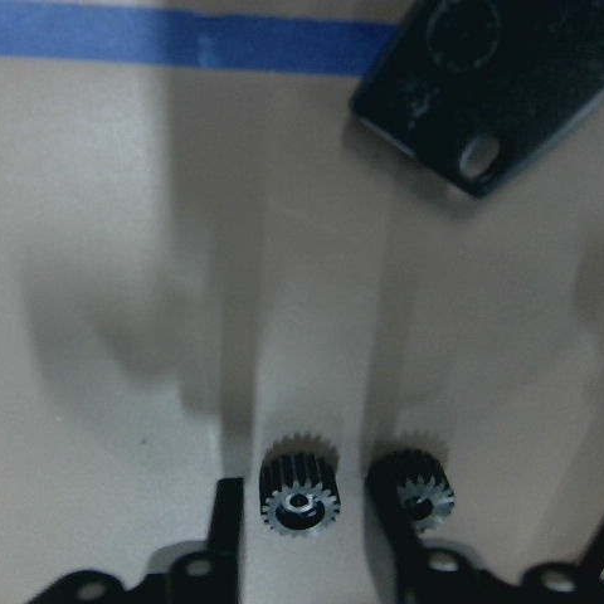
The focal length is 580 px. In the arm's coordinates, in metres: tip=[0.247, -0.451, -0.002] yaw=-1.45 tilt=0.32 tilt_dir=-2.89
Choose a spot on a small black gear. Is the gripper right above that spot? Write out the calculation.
Small black gear: at (300, 503)
Going straight down, the gripper lands at: (304, 513)
Offset right in the image ≈ -0.002 m
Offset up in the image ≈ 0.004 m
Image right, in the arm's axes = (cos(yaw), sin(yaw)) = (cos(-1.45), sin(-1.45)) = (0.121, -0.993)
Image up, in the arm's axes = (-sin(yaw), cos(yaw)) = (0.993, 0.121)
Move = offset right × image right + offset up × image up = -0.002 × (0.121, -0.993) + 0.004 × (0.993, 0.121) = (0.004, 0.002) m
New position = tip + move = (0.247, -0.451) + (0.004, 0.002) = (0.251, -0.449) m
Distance to move = √(0.004² + 0.002²) = 0.004 m
Lined up (within 0.02 m)? 0.004 < 0.02, so yes
